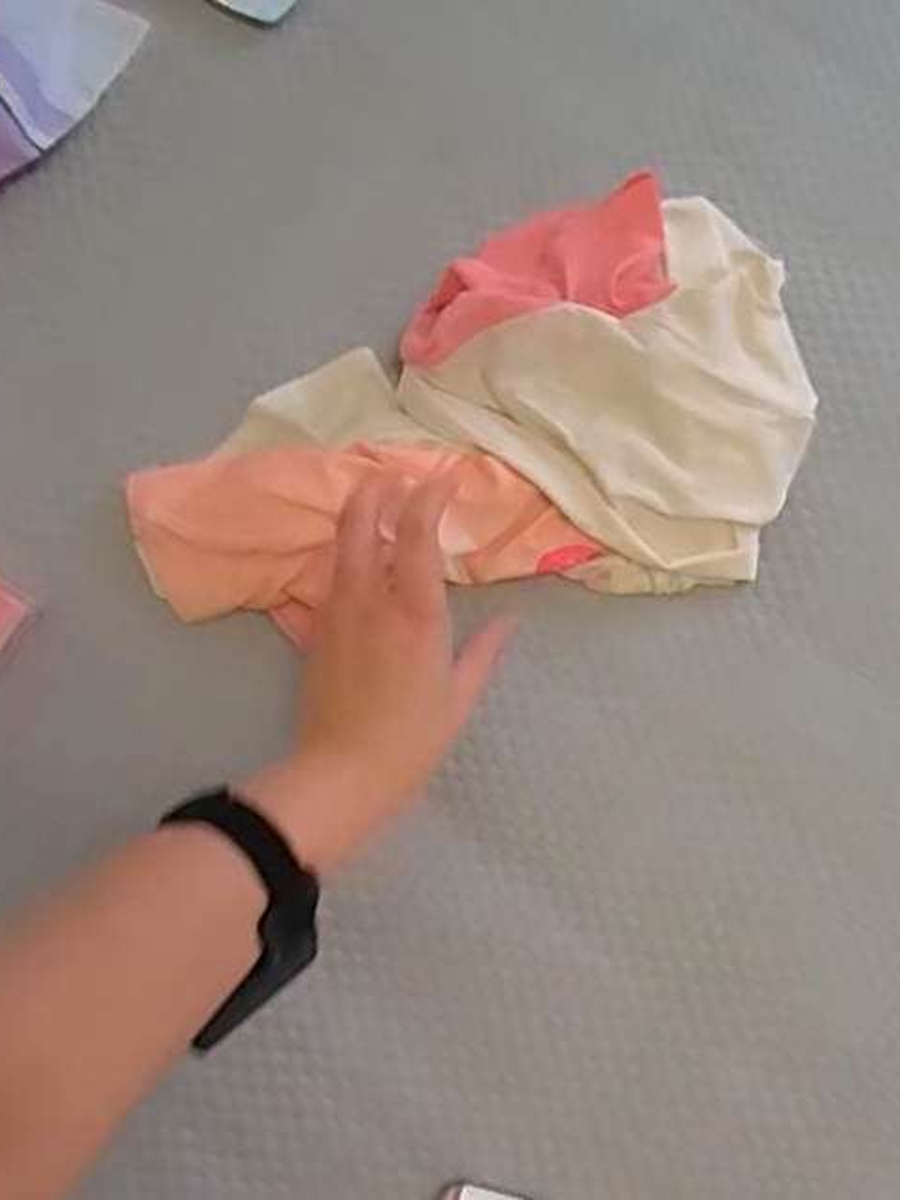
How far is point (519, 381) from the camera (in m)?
0.590
